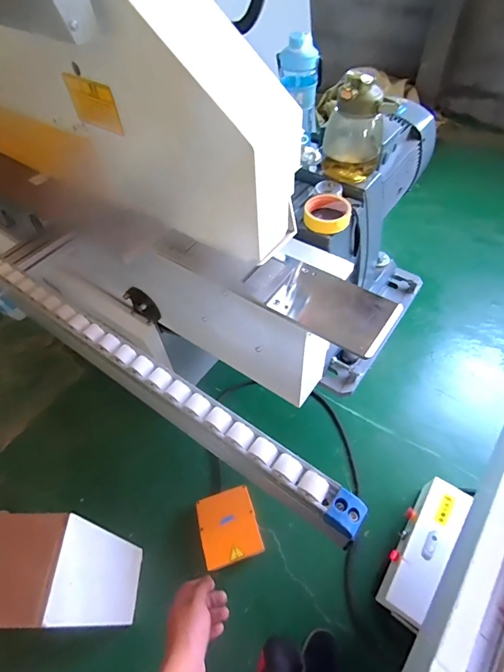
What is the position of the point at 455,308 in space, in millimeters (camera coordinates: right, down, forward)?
(962, -132, 1839)

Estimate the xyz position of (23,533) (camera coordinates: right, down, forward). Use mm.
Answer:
(-571, 492, 968)

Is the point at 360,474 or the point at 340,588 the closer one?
the point at 340,588

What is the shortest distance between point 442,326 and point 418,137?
96.1cm

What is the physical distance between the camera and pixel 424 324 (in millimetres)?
1758

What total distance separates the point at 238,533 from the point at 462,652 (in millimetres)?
732

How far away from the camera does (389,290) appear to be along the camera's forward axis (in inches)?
47.14

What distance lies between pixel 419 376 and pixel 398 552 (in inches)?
28.84

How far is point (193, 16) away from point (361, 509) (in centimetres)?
65.0

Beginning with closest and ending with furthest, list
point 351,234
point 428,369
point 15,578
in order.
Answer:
point 351,234 → point 15,578 → point 428,369

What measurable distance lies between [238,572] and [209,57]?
53.46 inches

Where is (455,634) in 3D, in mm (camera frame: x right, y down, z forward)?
(330, 485, 631)

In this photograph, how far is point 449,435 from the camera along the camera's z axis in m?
1.54

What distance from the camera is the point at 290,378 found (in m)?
0.82

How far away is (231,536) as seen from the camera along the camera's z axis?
1.23 metres

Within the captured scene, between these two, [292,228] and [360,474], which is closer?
[292,228]

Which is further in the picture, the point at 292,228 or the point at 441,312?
the point at 441,312

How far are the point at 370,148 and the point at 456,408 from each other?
3.996 feet

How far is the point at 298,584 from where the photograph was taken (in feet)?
4.06

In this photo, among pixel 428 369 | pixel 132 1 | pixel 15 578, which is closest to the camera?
pixel 132 1

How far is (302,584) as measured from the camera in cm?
123.1

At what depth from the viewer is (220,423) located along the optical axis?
54.5 centimetres

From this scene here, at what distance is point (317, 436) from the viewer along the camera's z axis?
150.6cm
